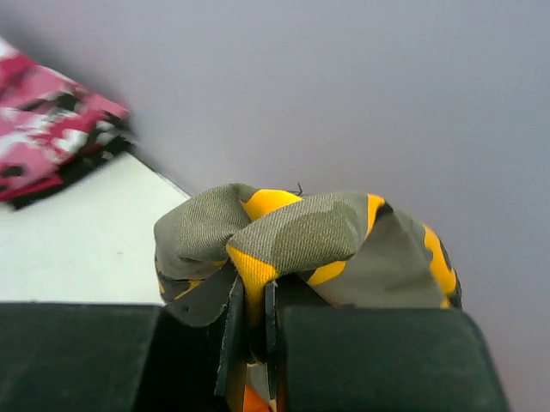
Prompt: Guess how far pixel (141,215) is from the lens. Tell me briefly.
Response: Looks like 23.8 inches.

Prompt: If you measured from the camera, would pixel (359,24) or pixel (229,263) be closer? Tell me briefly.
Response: Pixel (229,263), it seems.

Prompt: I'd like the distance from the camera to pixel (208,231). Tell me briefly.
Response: 4.8 inches from the camera.

